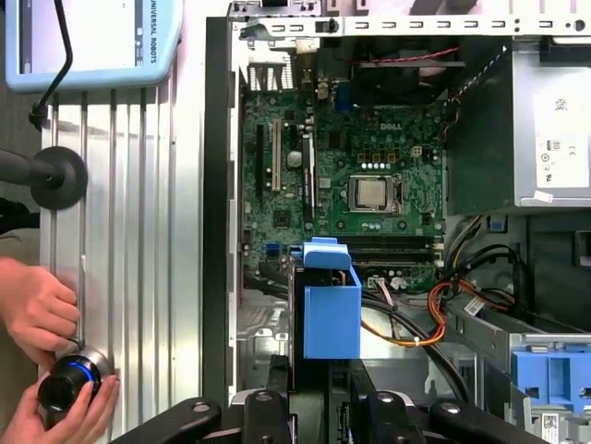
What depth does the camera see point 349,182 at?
44.2 centimeters
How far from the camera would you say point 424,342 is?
35.6 centimeters
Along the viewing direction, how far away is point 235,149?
30.2 centimeters
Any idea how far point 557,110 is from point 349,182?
21.3 centimeters
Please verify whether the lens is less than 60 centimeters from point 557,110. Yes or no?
yes
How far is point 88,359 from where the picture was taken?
45.2 centimeters
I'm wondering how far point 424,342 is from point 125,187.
40.4 centimeters
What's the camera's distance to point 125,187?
47.5 centimeters
